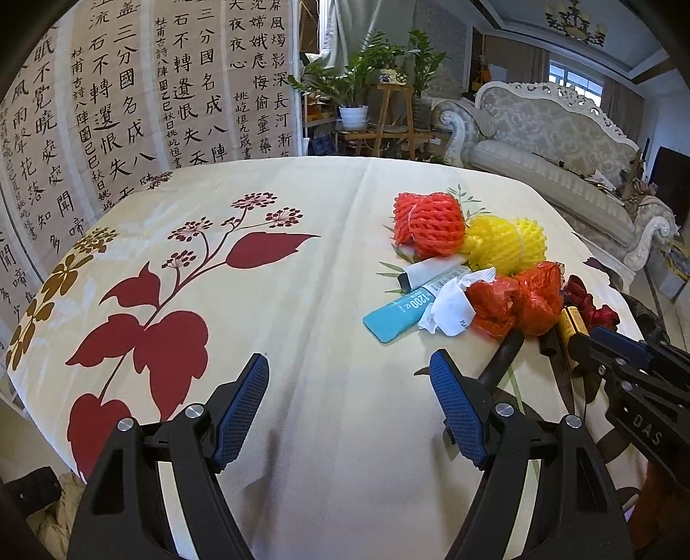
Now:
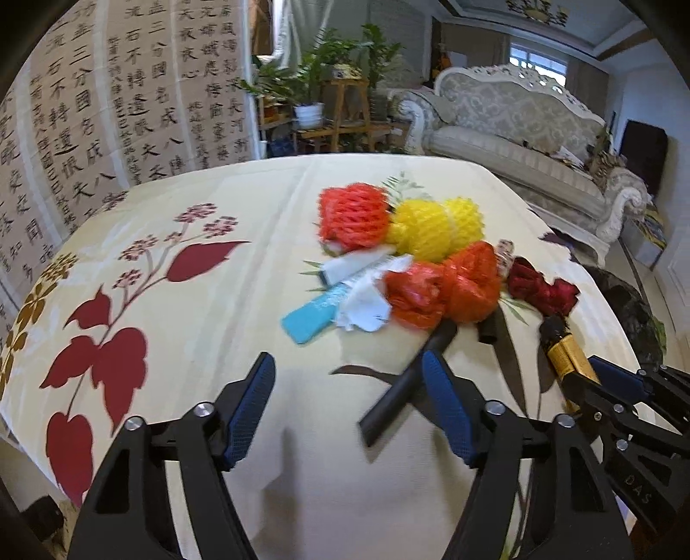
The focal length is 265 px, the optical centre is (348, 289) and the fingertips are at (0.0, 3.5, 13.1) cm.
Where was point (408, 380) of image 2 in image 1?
[486, 384]
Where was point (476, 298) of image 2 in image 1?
[546, 313]
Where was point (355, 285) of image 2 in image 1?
[439, 291]
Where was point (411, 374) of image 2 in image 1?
[487, 378]
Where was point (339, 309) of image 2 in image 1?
[427, 312]
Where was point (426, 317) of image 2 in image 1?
[500, 327]
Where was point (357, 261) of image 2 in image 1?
[434, 268]
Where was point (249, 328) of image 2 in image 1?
[328, 324]
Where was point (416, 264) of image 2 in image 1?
[497, 277]
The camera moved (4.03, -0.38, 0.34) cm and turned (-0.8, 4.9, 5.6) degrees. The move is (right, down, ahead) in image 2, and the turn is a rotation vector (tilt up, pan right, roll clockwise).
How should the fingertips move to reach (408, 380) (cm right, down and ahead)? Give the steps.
Same point in image 1: (486, 384)
Lens distortion: too large to triangulate
Depth ≈ 13.4 cm
Right of the camera ≈ 3.2 cm
Down from the camera ≈ 4.9 cm
From the fingertips = (right, down, depth) − fingertips = (3.2, 4.9, 13.4) − (0.0, 3.5, 13.1) = (3.2, 1.4, 0.3) cm
Between the fingers? maybe
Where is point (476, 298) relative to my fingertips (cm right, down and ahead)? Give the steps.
Same point in image 1: (546, 313)
Lens distortion: too large to triangulate
Depth ≈ 14.6 cm
Right of the camera ≈ 7.7 cm
Down from the camera ≈ 0.5 cm
From the fingertips = (right, down, depth) − fingertips = (7.7, 0.5, 14.6) − (0.0, 3.5, 13.1) = (7.7, -3.0, 1.5) cm
Between the fingers? no
